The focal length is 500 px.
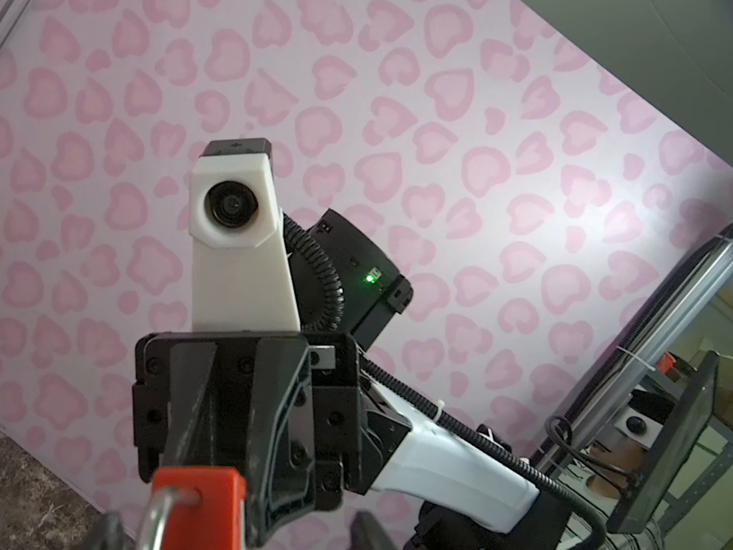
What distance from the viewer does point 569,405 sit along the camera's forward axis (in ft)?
2.83

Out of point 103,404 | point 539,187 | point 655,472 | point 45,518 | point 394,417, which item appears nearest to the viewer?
point 394,417

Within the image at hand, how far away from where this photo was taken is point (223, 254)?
0.673ft

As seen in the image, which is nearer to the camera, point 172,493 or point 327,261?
point 172,493

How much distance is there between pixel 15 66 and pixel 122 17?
0.580 ft

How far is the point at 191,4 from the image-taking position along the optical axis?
0.68 m

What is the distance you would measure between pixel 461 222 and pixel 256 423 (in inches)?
27.02

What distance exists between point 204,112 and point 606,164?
1.957 ft

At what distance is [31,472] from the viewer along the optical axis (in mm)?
617

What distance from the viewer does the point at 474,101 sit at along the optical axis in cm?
79.6

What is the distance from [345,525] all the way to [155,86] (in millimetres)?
715

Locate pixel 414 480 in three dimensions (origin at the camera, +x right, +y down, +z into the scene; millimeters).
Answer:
(27, 129, 361)

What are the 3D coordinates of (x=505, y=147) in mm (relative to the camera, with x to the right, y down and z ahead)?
(191, -179, 814)

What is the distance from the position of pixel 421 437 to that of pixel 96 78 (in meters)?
0.65

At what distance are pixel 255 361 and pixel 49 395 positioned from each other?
69.7cm

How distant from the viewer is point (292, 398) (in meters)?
0.18

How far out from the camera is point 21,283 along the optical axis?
26.57 inches

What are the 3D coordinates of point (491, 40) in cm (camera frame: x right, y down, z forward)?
(17.0, -32.3, 79.1)

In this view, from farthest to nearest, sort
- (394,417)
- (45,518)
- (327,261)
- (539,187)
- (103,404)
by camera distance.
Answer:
(539,187), (103,404), (45,518), (394,417), (327,261)

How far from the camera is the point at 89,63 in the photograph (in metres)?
0.65

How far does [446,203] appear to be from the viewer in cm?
80.6

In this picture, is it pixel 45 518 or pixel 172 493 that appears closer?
pixel 172 493
